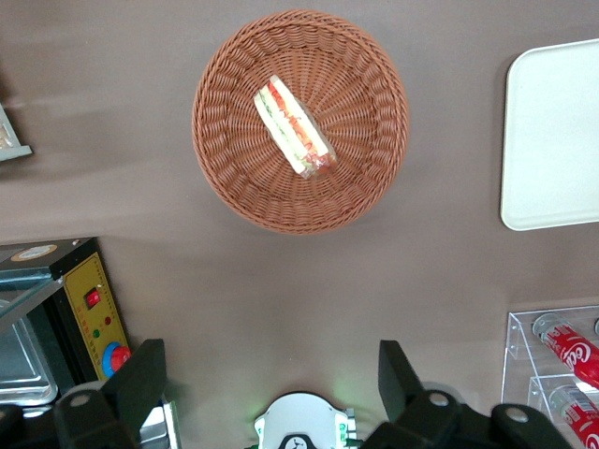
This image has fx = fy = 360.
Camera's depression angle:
70°
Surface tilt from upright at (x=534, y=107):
90°
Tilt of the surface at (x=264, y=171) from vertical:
88°
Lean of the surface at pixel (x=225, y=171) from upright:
31°
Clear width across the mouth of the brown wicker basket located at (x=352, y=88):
27.1 cm
